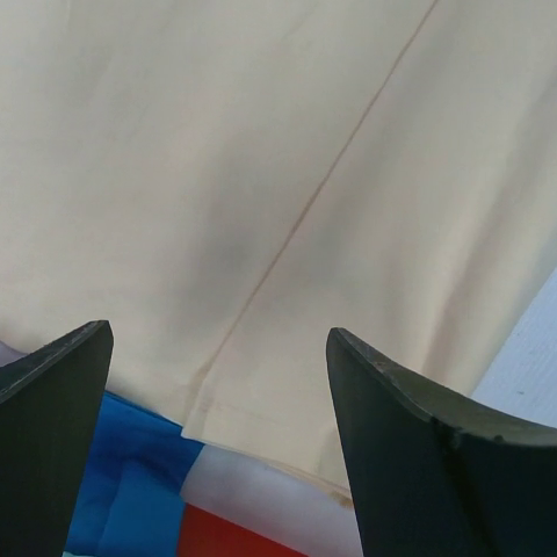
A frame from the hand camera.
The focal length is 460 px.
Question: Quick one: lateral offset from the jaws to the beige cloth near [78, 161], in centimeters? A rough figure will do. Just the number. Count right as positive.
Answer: -8

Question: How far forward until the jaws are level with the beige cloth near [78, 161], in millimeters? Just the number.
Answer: 122

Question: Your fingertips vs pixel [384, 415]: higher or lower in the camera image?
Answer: higher

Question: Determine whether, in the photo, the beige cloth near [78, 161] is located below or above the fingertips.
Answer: above

